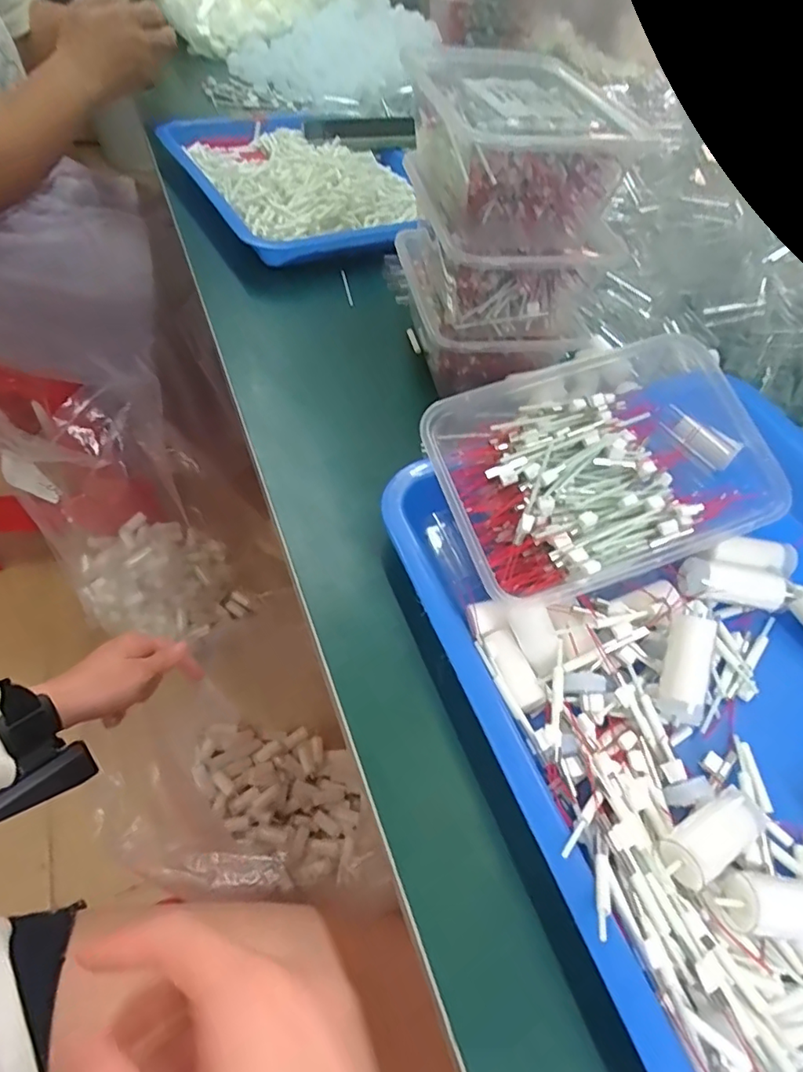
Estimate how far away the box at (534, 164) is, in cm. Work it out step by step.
Opposite edges: (416, 140), (659, 140)
Actual size ≈ 16.4 cm
Size in the image = 659 − 416 = 243 px
Focal length ≈ 550 px
Distance = focal length × actual size ÷ size in the image = 550 × 16.4 ÷ 243 = 37.1 cm
